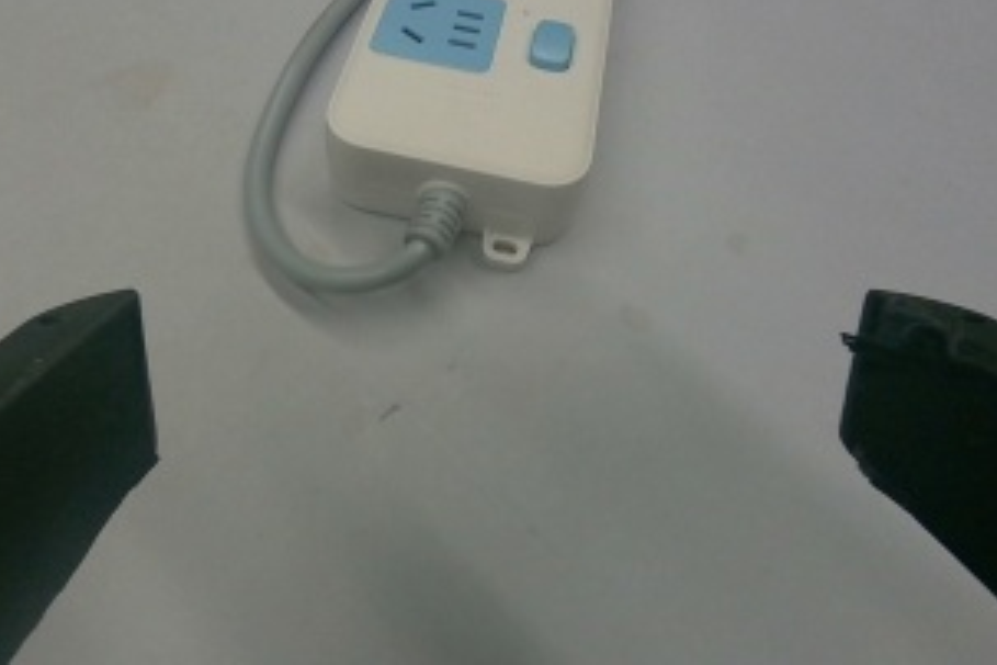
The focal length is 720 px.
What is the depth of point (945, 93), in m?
0.244
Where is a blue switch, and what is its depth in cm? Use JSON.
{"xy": [554, 41], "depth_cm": 20.2}
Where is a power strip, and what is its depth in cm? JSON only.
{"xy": [465, 97], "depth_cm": 19.1}
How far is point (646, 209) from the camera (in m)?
0.210
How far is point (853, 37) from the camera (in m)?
0.256
